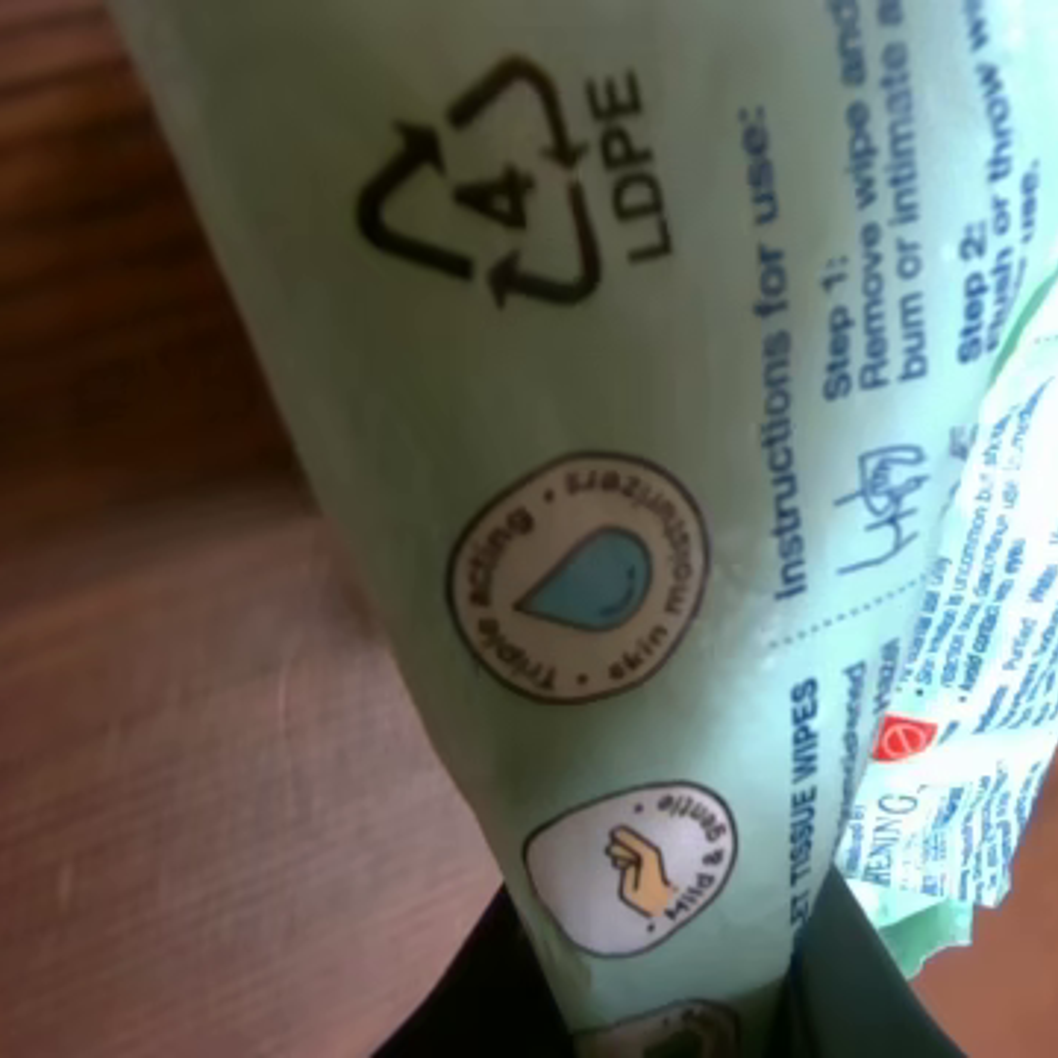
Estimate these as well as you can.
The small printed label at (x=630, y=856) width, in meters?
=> 0.013 m
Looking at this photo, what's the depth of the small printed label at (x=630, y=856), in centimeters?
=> 6.1 cm
